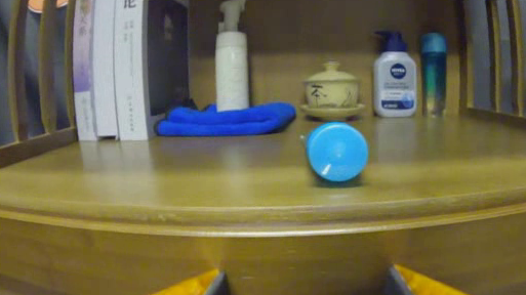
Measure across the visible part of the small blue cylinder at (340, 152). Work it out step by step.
Real size ≈ 3.1 cm
Edges: (307, 152), (367, 152)
Apparent size = 367 - 307 = 60 px
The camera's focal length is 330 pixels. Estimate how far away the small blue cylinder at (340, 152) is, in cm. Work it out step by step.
Depth = focal length · real size / apparent size = 330 · 3.1 / 60 = 17.1 cm
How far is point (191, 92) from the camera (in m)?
0.47
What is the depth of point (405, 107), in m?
0.46
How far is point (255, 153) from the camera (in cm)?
25.4
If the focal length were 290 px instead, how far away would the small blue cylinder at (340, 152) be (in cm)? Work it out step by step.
Depth = focal length · real size / apparent size = 290 · 3.1 / 60 = 15.0 cm
